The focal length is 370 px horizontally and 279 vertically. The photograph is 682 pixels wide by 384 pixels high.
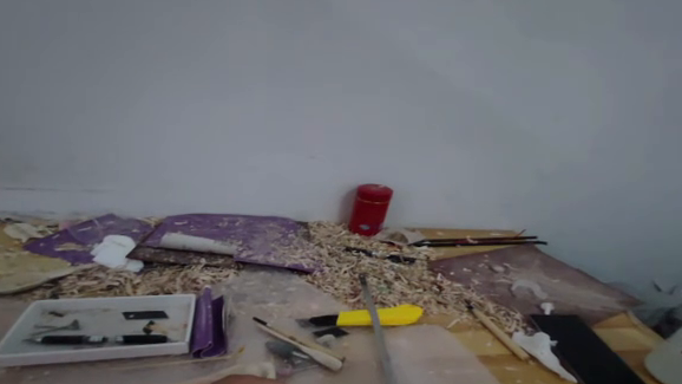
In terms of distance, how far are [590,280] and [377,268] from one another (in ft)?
1.315

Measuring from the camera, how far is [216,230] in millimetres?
642

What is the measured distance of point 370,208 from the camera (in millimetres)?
710

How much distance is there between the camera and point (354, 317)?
17.62 inches

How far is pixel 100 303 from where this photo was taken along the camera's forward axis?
1.394 ft

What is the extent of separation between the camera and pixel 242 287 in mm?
492

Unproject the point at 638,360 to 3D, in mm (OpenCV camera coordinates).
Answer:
(379, 283, 439)

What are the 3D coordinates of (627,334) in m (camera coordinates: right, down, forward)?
(0.405, 0.266, 0.495)

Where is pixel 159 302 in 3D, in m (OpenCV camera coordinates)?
(-0.233, 0.185, 0.440)

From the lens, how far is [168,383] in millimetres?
318

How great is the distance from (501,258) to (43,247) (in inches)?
31.25

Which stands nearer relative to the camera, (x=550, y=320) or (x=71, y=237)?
(x=550, y=320)

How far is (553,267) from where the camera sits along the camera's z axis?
2.293 feet

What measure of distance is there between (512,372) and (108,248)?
59.3 centimetres

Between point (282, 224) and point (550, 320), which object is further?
point (282, 224)

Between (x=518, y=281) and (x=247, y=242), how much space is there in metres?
0.468

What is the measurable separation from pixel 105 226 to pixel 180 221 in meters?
0.125

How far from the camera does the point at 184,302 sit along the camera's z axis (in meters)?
0.441

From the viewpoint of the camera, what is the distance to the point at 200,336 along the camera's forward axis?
369 millimetres

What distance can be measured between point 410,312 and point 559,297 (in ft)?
0.906
